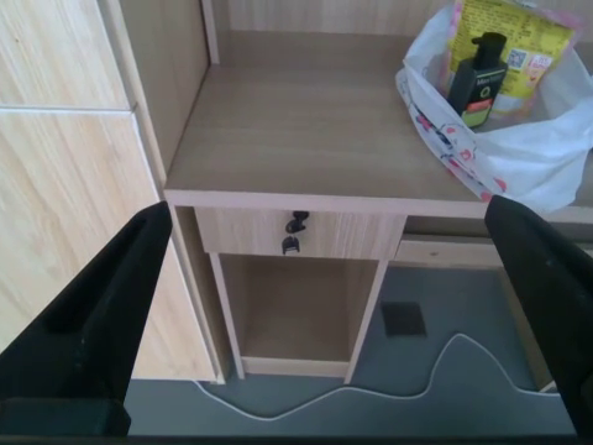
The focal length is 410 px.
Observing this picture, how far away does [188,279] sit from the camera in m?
0.609

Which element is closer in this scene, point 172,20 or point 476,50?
point 172,20

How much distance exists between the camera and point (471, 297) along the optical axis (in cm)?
110.5

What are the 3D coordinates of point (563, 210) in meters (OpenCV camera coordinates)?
(0.310, -0.013, 0.475)

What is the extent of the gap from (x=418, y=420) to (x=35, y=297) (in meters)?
0.814

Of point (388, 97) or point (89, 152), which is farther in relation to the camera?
point (388, 97)

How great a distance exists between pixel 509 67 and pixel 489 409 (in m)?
0.765

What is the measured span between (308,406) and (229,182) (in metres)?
0.647

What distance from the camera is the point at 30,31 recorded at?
0.336 metres

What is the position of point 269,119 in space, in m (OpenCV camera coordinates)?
(-0.037, -0.141, 0.562)

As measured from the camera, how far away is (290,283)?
993mm

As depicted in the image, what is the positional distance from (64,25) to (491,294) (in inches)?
44.26

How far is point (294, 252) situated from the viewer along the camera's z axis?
0.553 m

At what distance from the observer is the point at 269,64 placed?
2.142ft

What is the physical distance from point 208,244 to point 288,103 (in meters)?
0.232

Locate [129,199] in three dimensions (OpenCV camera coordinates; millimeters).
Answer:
(-199, -26, 478)

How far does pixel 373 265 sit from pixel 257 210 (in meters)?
0.234

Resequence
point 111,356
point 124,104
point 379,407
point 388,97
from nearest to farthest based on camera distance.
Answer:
point 111,356, point 124,104, point 388,97, point 379,407

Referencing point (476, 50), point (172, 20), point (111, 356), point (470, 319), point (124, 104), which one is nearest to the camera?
point (111, 356)

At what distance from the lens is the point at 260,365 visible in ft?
2.972

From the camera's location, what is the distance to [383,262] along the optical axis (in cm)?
59.7

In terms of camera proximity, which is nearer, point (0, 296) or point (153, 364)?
point (0, 296)

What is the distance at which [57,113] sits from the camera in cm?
39.3
